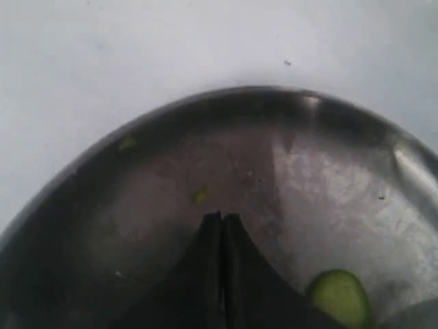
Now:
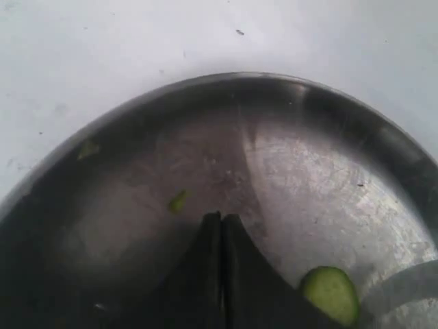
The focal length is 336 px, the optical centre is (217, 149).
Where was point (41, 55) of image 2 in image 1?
[122, 74]
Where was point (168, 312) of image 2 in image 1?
on the gripper
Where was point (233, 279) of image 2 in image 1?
on the gripper
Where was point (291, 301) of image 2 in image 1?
on the gripper
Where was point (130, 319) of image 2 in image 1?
on the gripper
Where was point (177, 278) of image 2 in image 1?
on the gripper
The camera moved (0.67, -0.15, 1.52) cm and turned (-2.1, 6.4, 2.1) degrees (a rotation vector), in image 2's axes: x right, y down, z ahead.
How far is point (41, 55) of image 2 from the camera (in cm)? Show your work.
Same point in image 1: (122, 74)
Lens distortion: small
Without the rotation = (122, 74) rotated by (2.1, -6.4, -2.1) degrees = (76, 62)
Parallax in x = 76 − 41 = 35 px
Pixels from centre = 76 − 217 = -141 px
Depth = (focal length × move right − pixels from centre × move ahead) / parallax = (336 × 0.67 − (-141) × 1.52) / 35 = (225.12 − (-214.32)) / 35 = 439.44 / 35 = 12.6 cm
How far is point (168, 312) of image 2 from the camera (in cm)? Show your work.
Same point in image 1: it moves with the camera, so can't triangulate
Depth ≈ 6.3 cm
